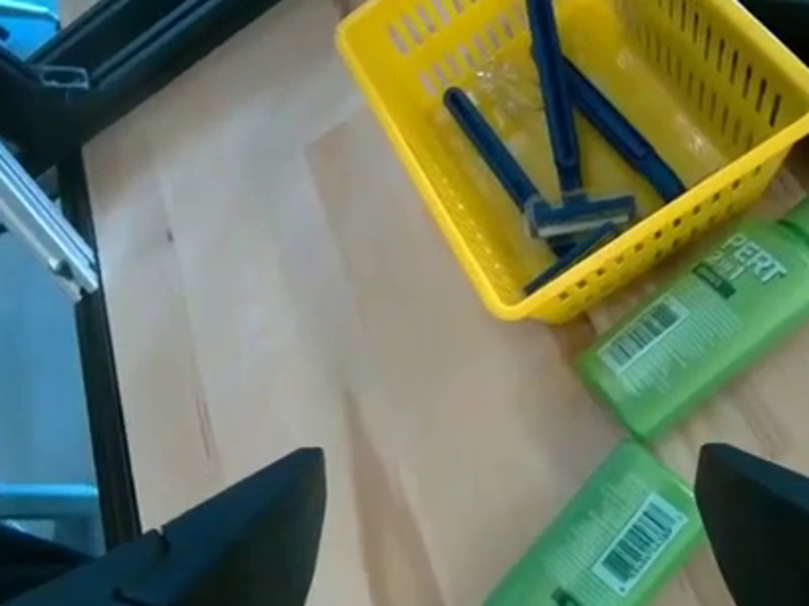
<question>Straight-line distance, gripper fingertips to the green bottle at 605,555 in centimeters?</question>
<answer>10.3</answer>
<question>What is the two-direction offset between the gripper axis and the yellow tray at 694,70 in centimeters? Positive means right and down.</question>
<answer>7.3, -7.1</answer>
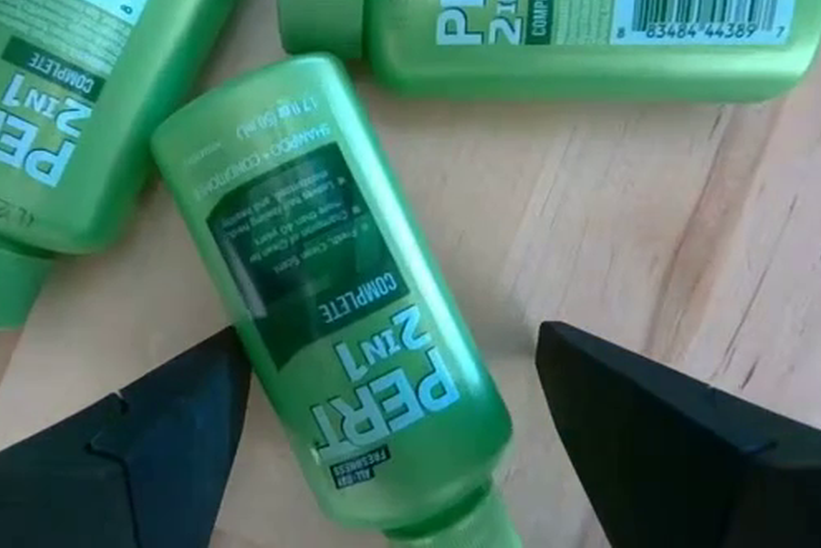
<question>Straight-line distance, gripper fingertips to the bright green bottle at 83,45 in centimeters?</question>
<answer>7.9</answer>
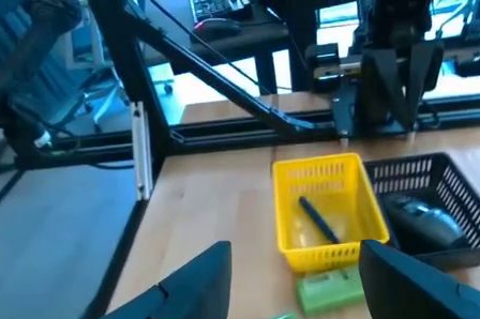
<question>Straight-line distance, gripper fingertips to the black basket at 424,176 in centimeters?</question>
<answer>40.1</answer>
